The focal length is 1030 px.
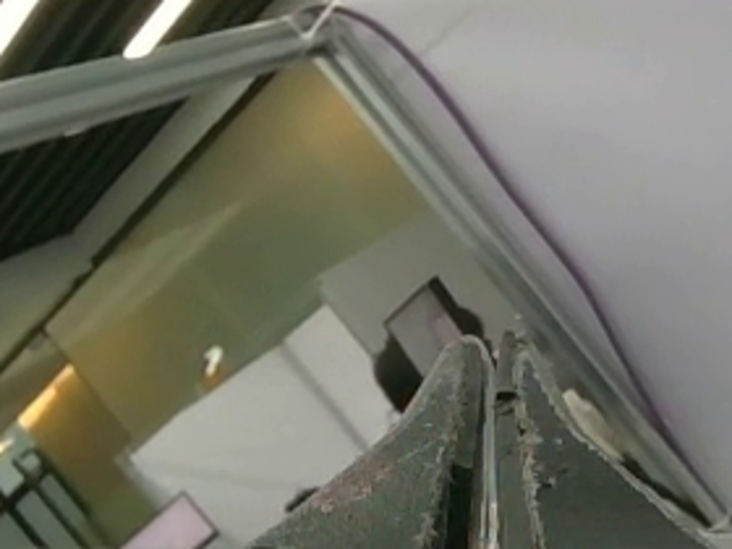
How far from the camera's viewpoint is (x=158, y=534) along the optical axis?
3.81 m

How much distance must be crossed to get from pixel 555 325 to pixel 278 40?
13.25 inches

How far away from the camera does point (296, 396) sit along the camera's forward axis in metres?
4.15

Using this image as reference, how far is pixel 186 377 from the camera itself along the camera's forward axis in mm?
4610

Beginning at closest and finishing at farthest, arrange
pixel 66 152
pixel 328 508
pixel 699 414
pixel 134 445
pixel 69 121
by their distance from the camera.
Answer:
pixel 328 508 → pixel 69 121 → pixel 699 414 → pixel 66 152 → pixel 134 445

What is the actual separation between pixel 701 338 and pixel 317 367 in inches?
134.15

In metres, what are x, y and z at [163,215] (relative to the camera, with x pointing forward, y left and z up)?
(4.444, 0.831, 0.250)

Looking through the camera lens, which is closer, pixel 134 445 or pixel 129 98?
pixel 129 98

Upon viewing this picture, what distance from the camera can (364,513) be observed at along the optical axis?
0.284ft

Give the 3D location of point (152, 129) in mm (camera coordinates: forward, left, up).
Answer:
(4282, 846, 590)

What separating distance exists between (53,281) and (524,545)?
4.69m

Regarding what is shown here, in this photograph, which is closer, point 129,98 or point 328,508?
point 328,508

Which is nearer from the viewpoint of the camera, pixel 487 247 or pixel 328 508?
pixel 328 508

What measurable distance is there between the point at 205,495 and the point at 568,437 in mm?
3955

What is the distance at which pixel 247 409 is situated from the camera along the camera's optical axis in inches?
161.54

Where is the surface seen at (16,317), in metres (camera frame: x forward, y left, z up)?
(4.488, 1.420, -0.172)

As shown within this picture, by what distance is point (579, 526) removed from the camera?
82mm

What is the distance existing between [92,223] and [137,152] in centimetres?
42.5

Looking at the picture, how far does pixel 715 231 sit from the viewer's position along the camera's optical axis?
801 millimetres

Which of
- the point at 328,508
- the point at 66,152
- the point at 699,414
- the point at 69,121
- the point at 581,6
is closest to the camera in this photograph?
the point at 328,508

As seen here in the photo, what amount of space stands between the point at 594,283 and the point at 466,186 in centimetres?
14.2

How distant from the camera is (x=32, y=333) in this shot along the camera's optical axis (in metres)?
4.52

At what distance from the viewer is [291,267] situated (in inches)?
164.89
